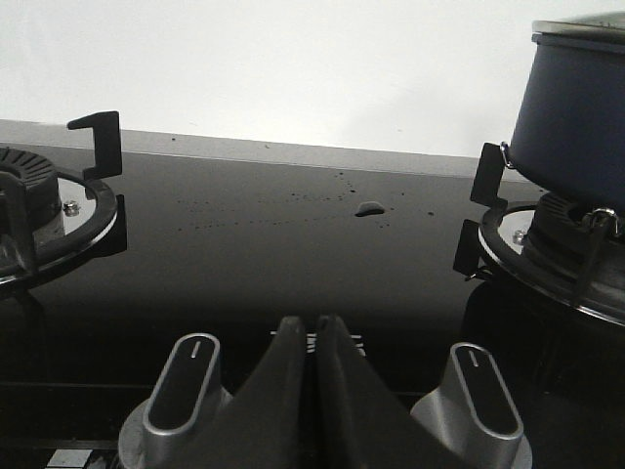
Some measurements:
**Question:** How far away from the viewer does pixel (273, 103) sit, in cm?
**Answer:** 54 centimetres.

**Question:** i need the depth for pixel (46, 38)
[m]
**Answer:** About 0.49 metres from the camera.

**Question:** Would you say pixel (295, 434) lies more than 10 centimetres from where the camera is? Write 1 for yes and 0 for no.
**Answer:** 0

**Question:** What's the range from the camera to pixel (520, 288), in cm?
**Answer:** Its depth is about 30 centimetres.

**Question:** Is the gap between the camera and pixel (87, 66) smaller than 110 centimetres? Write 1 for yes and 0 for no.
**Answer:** 1

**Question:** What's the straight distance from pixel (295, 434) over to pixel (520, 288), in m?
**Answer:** It comes to 0.26 metres.

